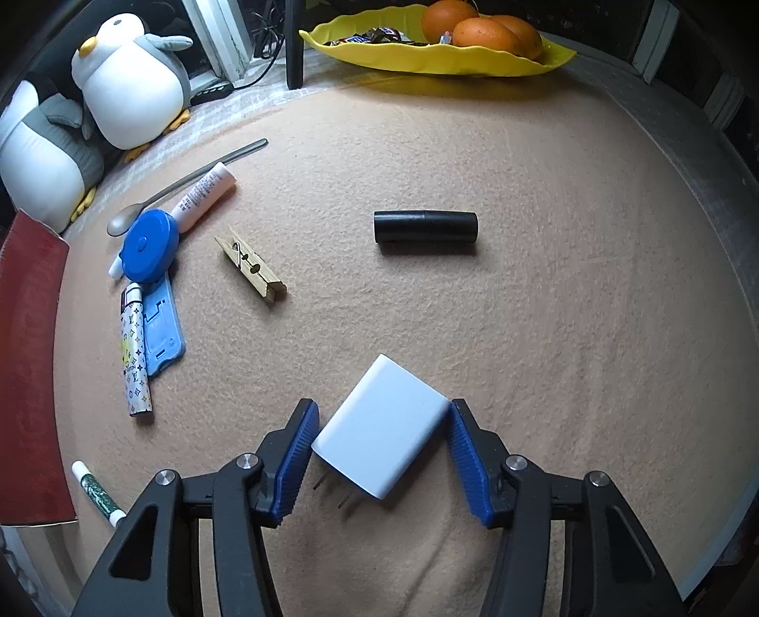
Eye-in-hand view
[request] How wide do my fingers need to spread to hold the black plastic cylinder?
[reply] 1.7 centimetres
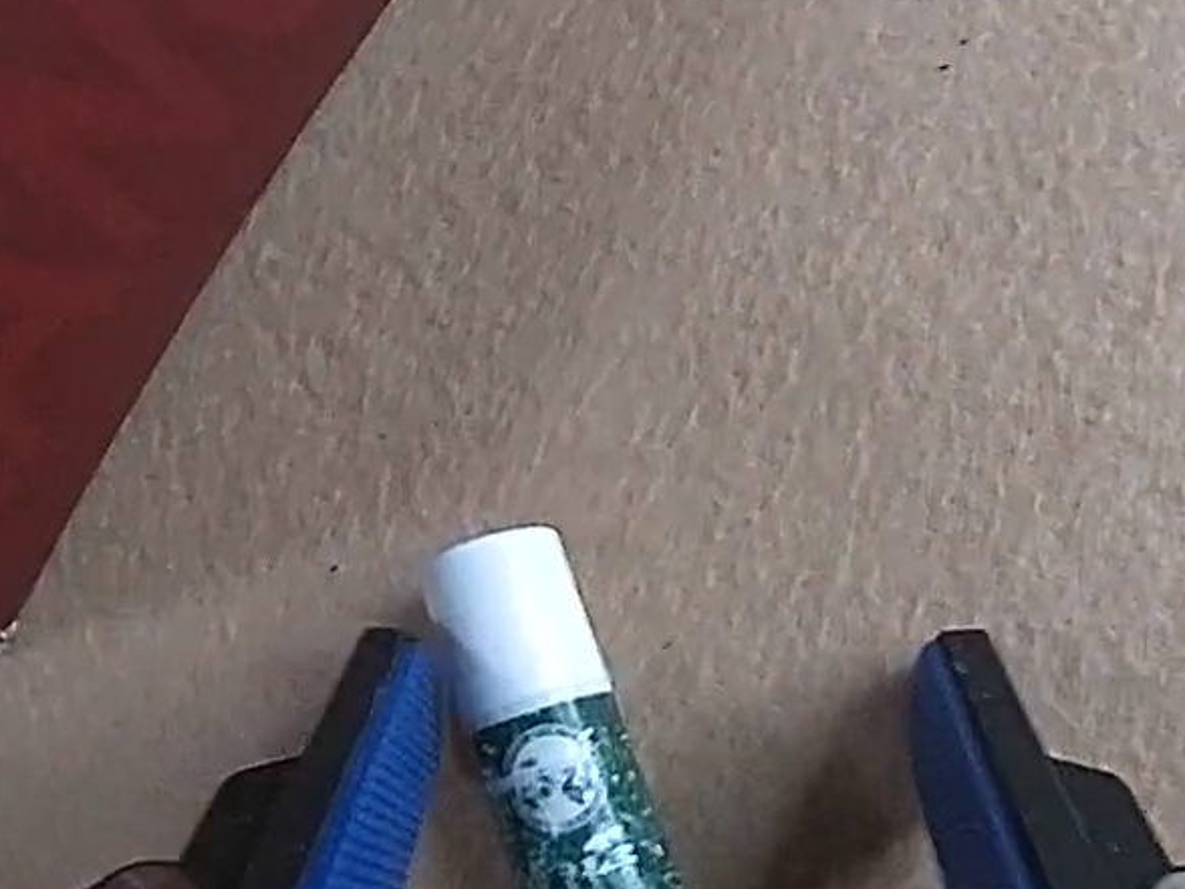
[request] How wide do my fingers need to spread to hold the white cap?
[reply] 1.4 centimetres
